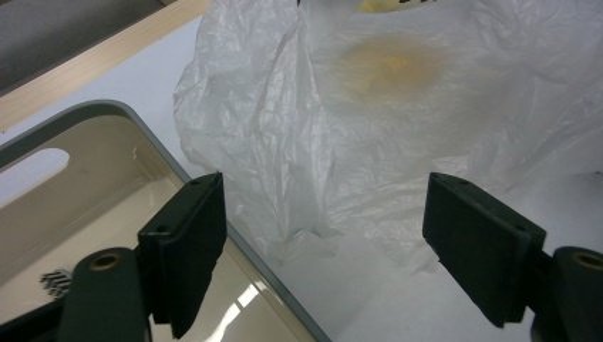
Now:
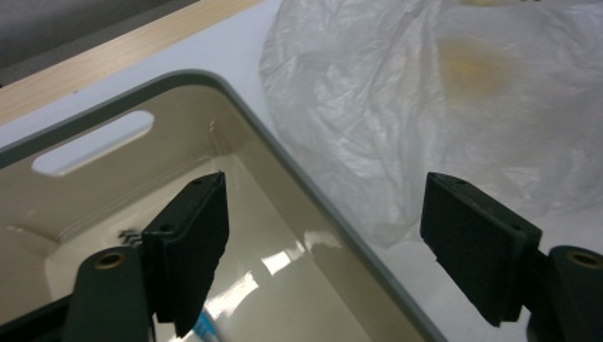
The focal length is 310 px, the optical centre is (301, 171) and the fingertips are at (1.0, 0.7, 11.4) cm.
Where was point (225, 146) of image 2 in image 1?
[156, 171]
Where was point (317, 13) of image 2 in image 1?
[235, 32]
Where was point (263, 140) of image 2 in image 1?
[168, 165]
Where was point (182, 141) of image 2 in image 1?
[108, 172]
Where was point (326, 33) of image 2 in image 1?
[242, 53]
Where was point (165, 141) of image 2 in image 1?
[88, 175]
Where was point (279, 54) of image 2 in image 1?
[195, 76]
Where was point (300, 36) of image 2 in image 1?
[218, 56]
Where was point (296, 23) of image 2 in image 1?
[214, 42]
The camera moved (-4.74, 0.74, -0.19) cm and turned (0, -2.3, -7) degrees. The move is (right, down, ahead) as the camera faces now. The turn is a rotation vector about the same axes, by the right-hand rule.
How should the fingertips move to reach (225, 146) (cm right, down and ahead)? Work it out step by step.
In image 1: (156, 171)
Lens distortion: small
With the camera's turn undone = (156, 171) rotated by (0, 2.3, 7) degrees = (172, 154)
Parallax in x = 172 - 225 = -53 px
Pixels from centre = 172 - 301 = -129 px
Depth = (focal length * move right - pixels from centre * move ahead) / parallax = (310 * (-4.74) - (-129) * (-0.19)) / (-53) = (-1469.4 - 24.51) / (-53) = -1493.91 / (-53) = 28.2 cm
Right of the camera = (x - centre x) * depth / focal length = (225 - 301) * 28.2 / 310 = -6.9 cm
Down from the camera = (y - centre y) * depth / focal length = (146 - 171) * 28.2 / 310 = -2.3 cm
From the fingertips = (right, down, depth) - fingertips = (-6.9, -2.3, 28.2) - (1.0, 0.7, 11.4) = (-7.9, -3.0, 16.8) cm
Between the fingers? no
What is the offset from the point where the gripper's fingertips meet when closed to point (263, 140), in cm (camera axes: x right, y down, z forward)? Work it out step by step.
In image 1: (168, 165)
Lens distortion: small
With the camera's turn undone = (168, 165) rotated by (0, 2.3, 7) degrees = (184, 150)
Parallax in x = 184 - 263 = -79 px
Pixels from centre = 184 - 301 = -117 px
Depth = (focal length * move right - pixels from centre * move ahead) / parallax = (310 * (-4.74) - (-117) * (-0.19)) / (-79) = (-1469.4 - 22.23) / (-79) = -1491.63 / (-79) = 18.9 cm
Right of the camera = (x - centre x) * depth / focal length = (263 - 301) * 18.9 / 310 = -2.3 cm
Down from the camera = (y - centre y) * depth / focal length = (140 - 171) * 18.9 / 310 = -1.9 cm
From the fingertips = (right, down, depth) - fingertips = (-2.3, -1.9, 18.9) - (1.0, 0.7, 11.4) = (-3.3, -2.6, 7.5) cm
Between the fingers? no
